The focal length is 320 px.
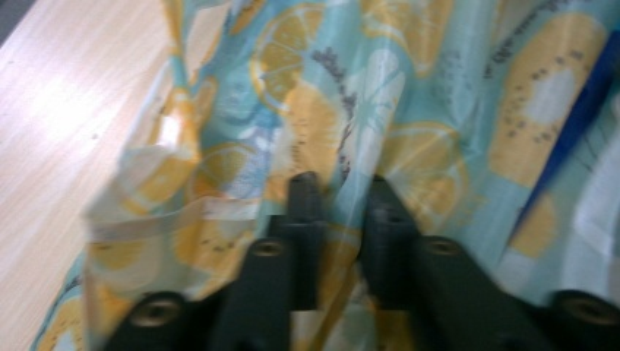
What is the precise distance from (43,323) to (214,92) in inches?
5.82

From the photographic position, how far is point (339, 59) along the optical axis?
144mm

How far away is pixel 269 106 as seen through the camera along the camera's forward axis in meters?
0.160

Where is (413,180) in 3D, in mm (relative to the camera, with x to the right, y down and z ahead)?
(42, 2, 128)

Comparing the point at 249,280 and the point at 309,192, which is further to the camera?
the point at 309,192

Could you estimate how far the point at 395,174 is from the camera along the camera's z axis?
0.127m

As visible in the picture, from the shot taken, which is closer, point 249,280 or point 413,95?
point 249,280

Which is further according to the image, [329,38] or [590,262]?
[329,38]

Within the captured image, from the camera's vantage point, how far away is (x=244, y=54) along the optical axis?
16.8cm

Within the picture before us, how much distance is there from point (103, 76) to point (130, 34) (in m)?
0.035

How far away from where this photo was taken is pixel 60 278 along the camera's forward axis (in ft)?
0.585

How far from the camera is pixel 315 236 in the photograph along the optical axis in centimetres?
8.2

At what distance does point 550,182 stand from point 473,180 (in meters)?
0.031

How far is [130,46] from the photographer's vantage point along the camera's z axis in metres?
0.214

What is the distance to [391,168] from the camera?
0.419ft

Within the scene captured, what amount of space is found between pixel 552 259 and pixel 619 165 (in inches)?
1.76

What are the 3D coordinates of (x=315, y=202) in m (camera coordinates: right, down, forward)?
(0.002, 0.008, 0.093)

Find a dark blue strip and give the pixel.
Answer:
(571, 127)
